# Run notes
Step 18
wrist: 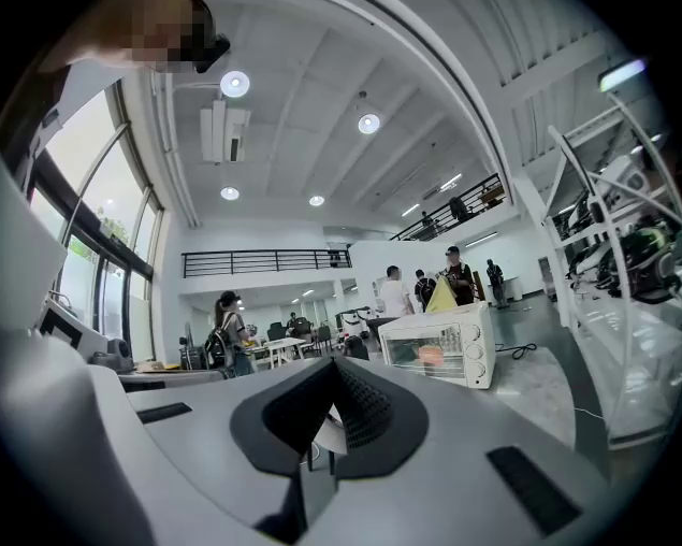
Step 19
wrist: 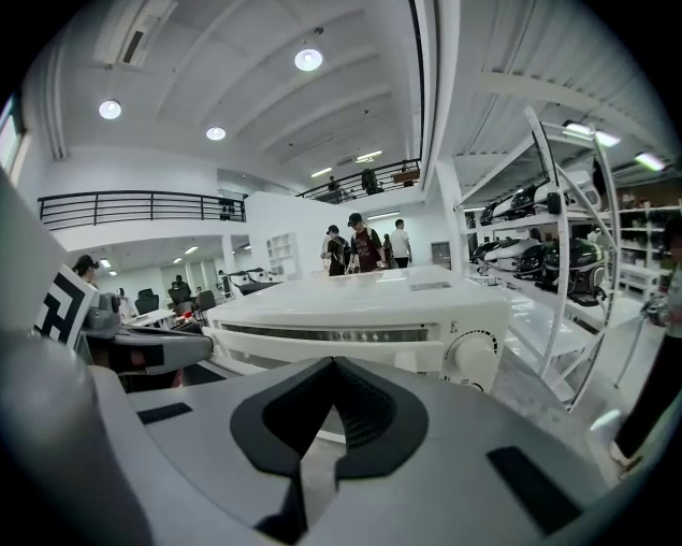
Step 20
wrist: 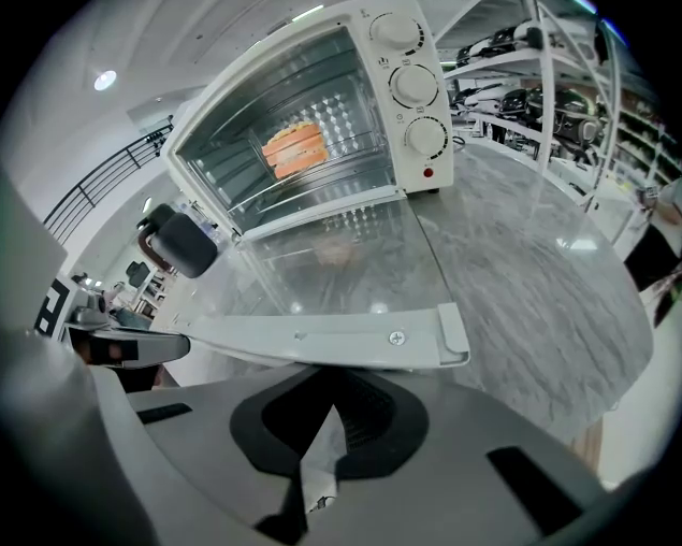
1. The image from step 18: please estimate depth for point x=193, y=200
I'd estimate 398 centimeters.
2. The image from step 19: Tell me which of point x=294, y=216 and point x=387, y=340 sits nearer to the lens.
point x=387, y=340
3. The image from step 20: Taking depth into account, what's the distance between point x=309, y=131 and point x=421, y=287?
Looks like 25 centimeters.
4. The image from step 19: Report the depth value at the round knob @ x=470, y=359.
Close to 11 centimeters.
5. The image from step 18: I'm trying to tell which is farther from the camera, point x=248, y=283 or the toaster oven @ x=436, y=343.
Point x=248, y=283 is the farther one.
